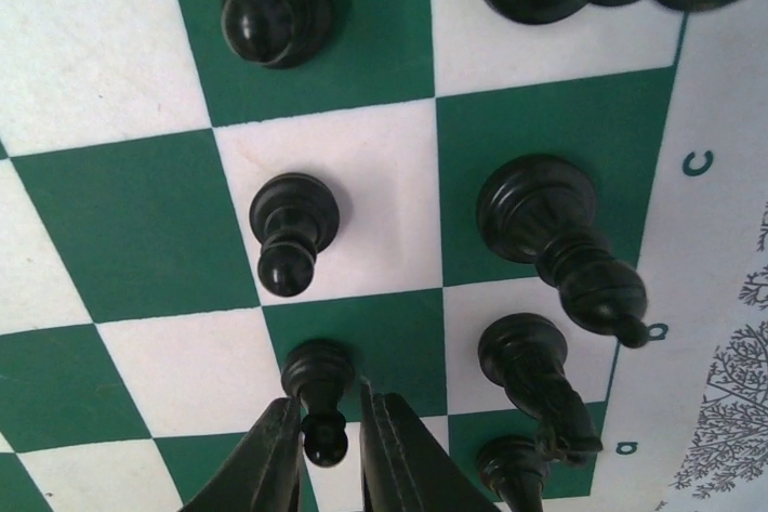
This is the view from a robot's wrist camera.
the small black pawn at (317,373) position wrt fingertips (millimetres): left 5; up 8; forward 5
